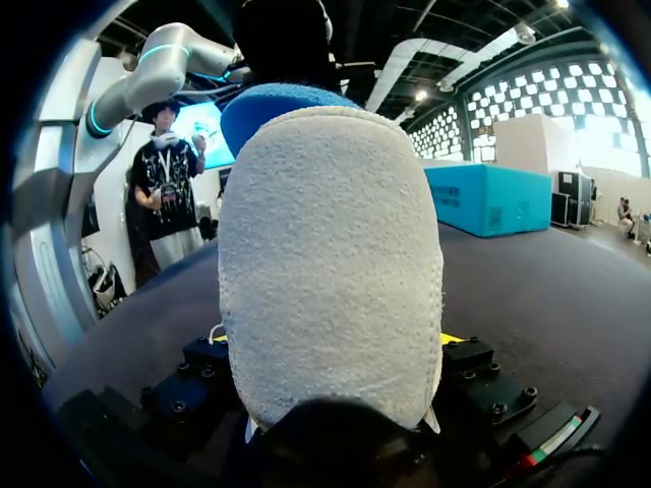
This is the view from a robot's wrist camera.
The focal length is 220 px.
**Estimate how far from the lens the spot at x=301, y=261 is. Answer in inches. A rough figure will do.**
2

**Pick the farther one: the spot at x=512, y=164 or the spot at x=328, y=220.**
spot at x=512, y=164

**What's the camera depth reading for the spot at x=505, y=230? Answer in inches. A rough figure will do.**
14

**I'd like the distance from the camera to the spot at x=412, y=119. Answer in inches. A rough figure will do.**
246

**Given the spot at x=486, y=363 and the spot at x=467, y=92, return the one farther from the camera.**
spot at x=467, y=92

